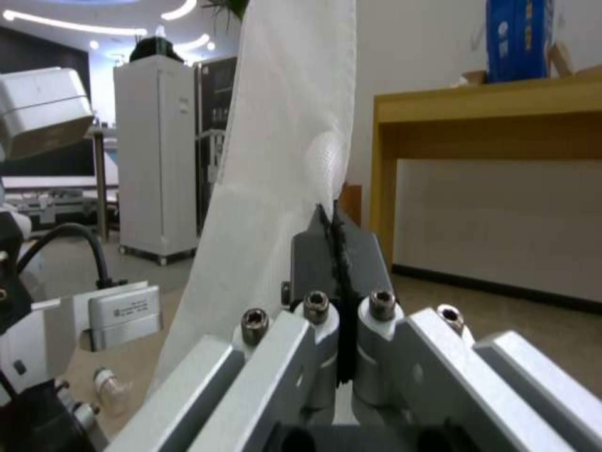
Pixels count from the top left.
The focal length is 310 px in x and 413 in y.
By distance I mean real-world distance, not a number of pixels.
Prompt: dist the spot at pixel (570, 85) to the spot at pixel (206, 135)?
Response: 247.6 cm

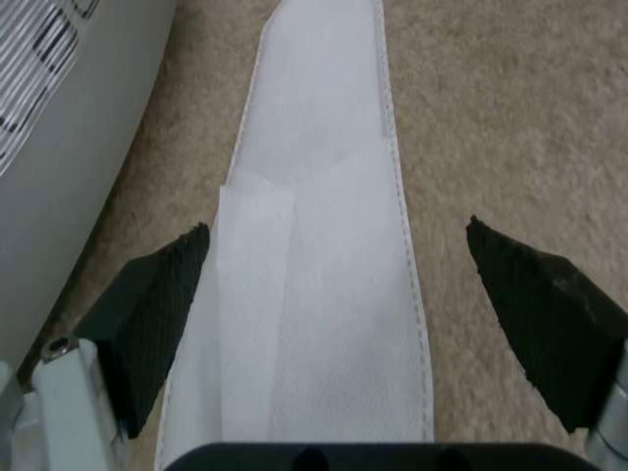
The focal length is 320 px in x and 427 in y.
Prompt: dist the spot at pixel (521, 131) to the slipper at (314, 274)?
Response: 11.1 cm

